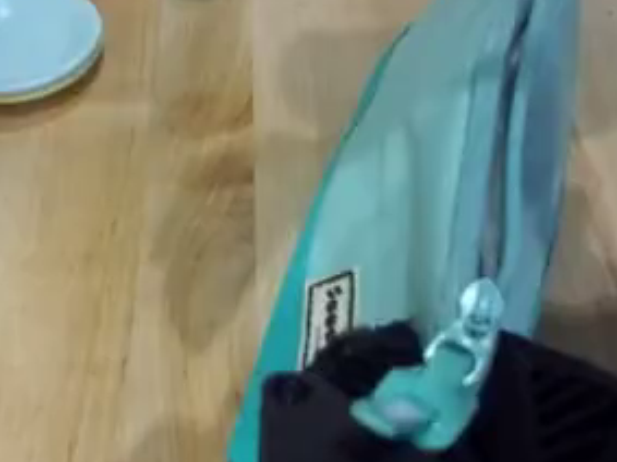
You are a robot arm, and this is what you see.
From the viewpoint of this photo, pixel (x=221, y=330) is 28.3 cm away.
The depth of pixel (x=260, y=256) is 30.4 cm.
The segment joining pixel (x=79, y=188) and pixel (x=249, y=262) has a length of 8.2 cm.
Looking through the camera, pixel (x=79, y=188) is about 32.5 cm away.
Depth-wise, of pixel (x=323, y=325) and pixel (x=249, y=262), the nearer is pixel (x=323, y=325).
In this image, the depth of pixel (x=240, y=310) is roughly 28.8 cm.
